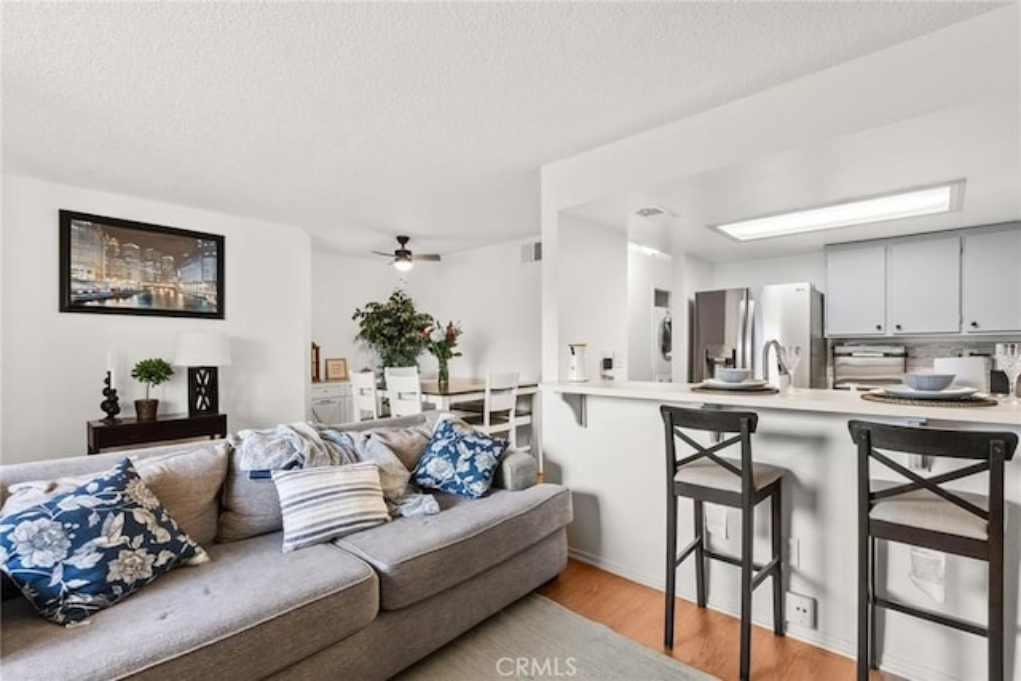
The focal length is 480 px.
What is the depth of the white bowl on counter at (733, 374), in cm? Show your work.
Edges: (715, 374), (750, 375)
Actual size ≈ 16.4 cm
Apparent size = √((750 - 715)² + (375 - 374)²) = 35 px
Depth = focal length · actual size / apparent size = 480 · 16.4 / 35 = 224.9 cm
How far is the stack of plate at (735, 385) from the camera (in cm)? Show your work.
Edges: (699, 384), (768, 385)
Actual size ≈ 32.1 cm
Apparent size = √((768 - 699)² + (385 - 384)²) = 69 px
Depth = focal length · actual size / apparent size = 480 · 32.1 / 69 = 223.3 cm
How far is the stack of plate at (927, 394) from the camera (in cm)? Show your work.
Edges: (875, 391), (977, 394)
Actual size ≈ 37.9 cm
Apparent size = √((977 - 875)² + (394 - 391)²) = 102 px
Depth = focal length · actual size / apparent size = 480 · 37.9 / 102 = 178.4 cm
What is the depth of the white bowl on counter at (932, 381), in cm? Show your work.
Edges: (903, 380), (953, 382)
Actual size ≈ 18.8 cm
Apparent size = √((953 - 903)² + (382 - 380)²) = 50 px
Depth = focal length · actual size / apparent size = 480 · 18.8 / 50 = 180.5 cm
